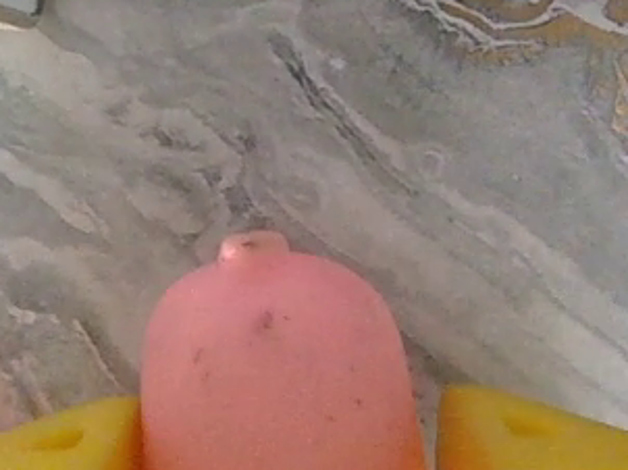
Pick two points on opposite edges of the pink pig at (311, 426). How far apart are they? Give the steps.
Real size ≈ 2.8 cm
Edges: (142, 426), (421, 426)
Size in the image = 421 - 142 = 279 px
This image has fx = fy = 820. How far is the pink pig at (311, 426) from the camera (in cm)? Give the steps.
Distance = focal length · real size / size in the image = 820 · 2.8 / 279 = 8.2 cm
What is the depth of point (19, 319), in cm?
10.4
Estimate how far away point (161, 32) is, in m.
0.104
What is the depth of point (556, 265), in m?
0.102
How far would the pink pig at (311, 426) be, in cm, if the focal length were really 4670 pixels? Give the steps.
Distance = focal length · real size / size in the image = 4670 · 2.8 / 279 = 46.9 cm
